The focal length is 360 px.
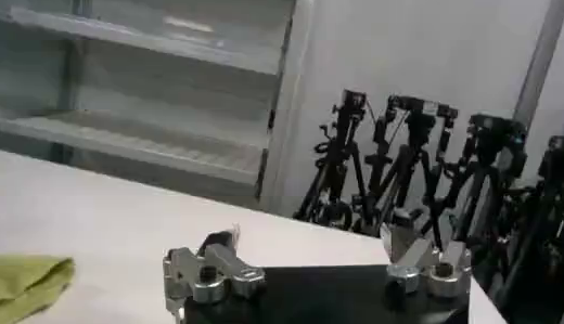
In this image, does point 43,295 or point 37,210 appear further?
point 37,210

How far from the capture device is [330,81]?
161.6 cm

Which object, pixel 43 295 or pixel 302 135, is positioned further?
pixel 302 135

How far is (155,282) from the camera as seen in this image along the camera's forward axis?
1.463ft

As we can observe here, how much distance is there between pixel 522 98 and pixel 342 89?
83.6 centimetres

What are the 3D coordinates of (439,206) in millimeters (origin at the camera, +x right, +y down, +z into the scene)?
(634, 178, 1401)

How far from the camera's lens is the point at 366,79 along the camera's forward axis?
1.609 m

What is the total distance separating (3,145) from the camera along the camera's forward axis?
1375mm

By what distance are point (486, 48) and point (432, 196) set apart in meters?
0.752

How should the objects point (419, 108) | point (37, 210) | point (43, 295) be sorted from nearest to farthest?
point (43, 295) < point (37, 210) < point (419, 108)

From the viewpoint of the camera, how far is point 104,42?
1.547m

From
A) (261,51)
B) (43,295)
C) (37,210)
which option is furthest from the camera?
(261,51)

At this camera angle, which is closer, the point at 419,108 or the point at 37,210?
the point at 37,210

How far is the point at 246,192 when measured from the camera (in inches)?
61.59

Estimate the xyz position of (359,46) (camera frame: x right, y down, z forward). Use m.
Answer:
(0.348, -0.518, 1.580)

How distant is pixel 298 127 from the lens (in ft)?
5.386

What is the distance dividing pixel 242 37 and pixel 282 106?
1.089 ft

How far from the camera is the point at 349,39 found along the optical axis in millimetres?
1576

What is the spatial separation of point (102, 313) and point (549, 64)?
189.5cm

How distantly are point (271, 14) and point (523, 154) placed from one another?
1.068 m

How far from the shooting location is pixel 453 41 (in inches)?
61.00

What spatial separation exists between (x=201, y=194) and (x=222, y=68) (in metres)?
0.545

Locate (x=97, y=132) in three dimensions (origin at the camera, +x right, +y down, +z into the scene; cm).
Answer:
(-66.6, -10.6, 133.9)
